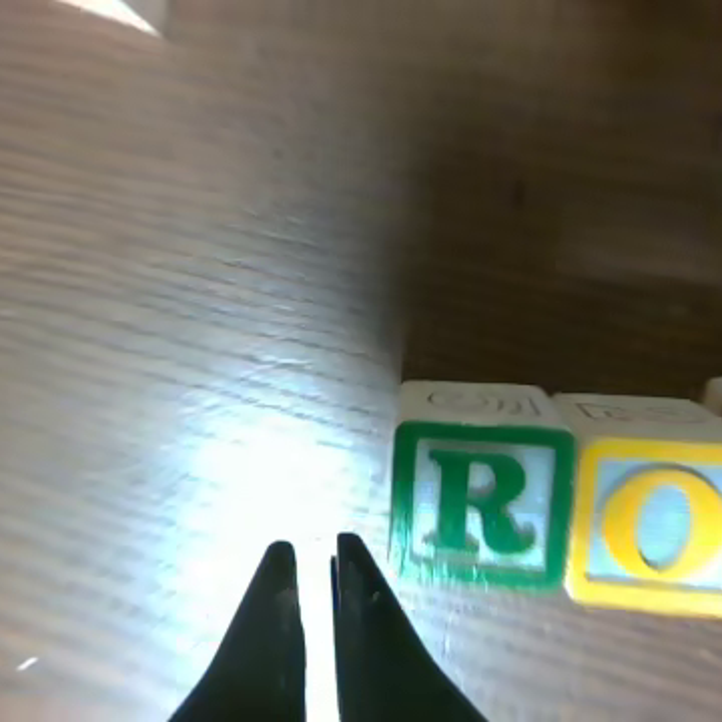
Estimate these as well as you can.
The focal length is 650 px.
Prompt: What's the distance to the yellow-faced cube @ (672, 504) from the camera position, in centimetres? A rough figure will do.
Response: Its depth is about 11 centimetres.

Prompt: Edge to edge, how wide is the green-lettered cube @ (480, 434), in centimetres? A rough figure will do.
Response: The green-lettered cube @ (480, 434): about 3 centimetres.

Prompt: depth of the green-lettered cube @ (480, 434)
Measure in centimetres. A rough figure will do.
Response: I'd say 11 centimetres.

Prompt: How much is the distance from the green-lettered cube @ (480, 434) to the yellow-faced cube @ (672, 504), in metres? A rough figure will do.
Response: I get 0.03 metres.

